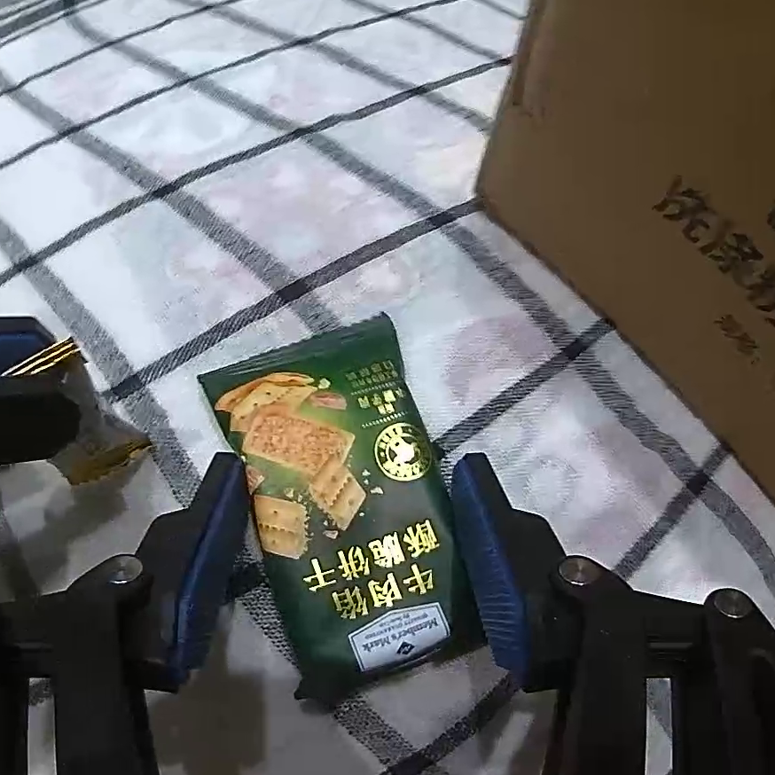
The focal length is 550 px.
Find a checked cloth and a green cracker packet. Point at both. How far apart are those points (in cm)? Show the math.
Checked cloth: pixel (196, 150), depth ~ 18.6 cm
Green cracker packet: pixel (364, 567), depth ~ 10.8 cm
Gap across the image ~ 12.8 cm
Depth gap = 18.6 - 10.8 = 7.8 cm
Total distance = sqrt(gap across the image**2 + depth gap**2) = sqrt(12.8**2 + 7.8**2) = 15.0 cm
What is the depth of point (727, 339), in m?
0.116
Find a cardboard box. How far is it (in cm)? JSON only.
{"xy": [772, 134], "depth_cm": 7.8}
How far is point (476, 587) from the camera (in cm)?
9.2
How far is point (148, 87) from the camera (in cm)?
20.5
